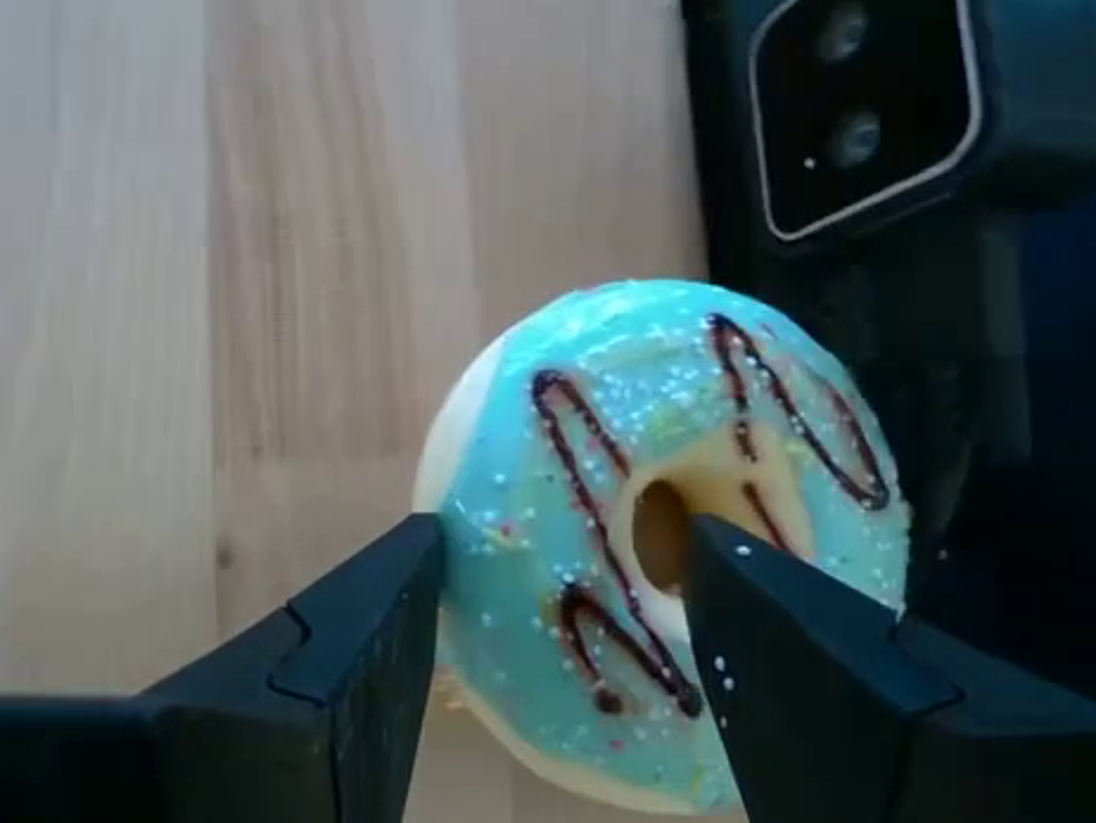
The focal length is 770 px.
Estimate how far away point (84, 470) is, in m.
0.12
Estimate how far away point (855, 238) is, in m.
0.12
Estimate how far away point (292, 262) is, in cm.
13.0
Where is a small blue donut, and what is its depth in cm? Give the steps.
Pixel: (660, 387)
Endpoints: (487, 728), (806, 335)
Apparent size = √((806 - 487)² + (728 - 335)²) = 506 px
Real size ≈ 7.0 cm
Distance = focal length × real size / apparent size = 770 × 7.0 / 506 = 10.7 cm
